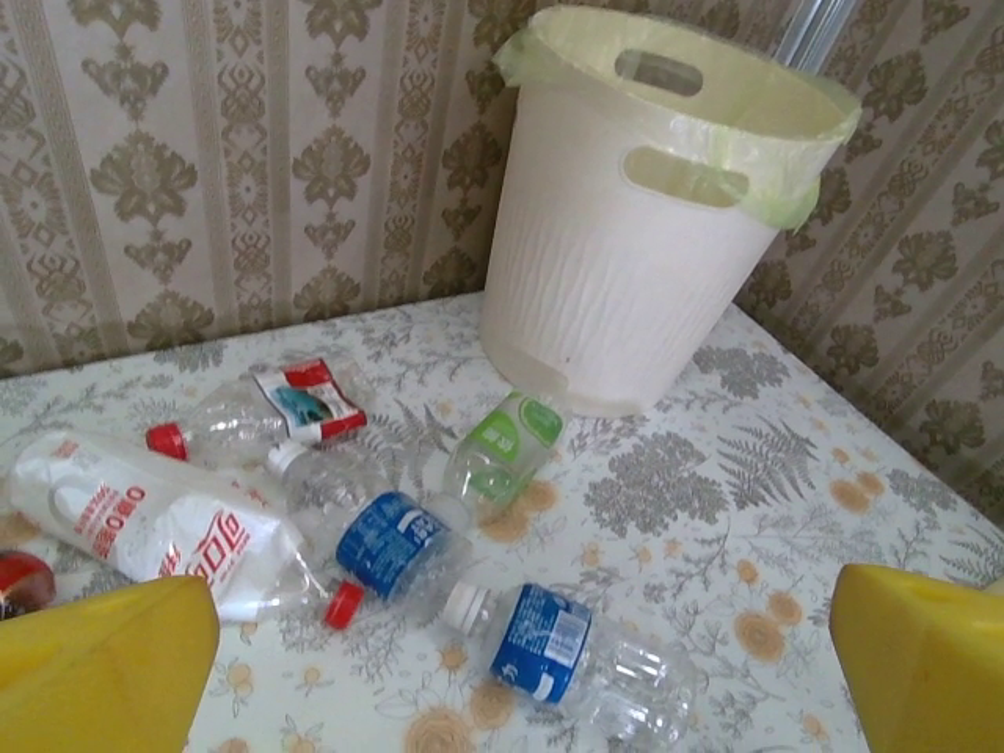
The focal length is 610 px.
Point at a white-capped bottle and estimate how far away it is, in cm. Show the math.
Location: (612, 678)
Opposite edges: (447, 601), (689, 716)
Size in the image = √((689 - 447)² + (716 - 601)²) = 268 px
Real size ≈ 18.0 cm
Distance from the camera = focal length × real size / size in the image = 610 × 18.0 / 268 = 41.0 cm
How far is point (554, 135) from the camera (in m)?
0.445
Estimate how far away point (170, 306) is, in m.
0.521
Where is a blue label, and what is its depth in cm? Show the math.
Location: (538, 654)
Opposite edges: (524, 689), (561, 597)
Size in the image = √((561 - 524)² + (689 - 597)²) = 99 px
Real size ≈ 5.8 cm
Distance from the camera = focal length × real size / size in the image = 610 × 5.8 / 99 = 35.7 cm
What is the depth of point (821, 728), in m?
0.429
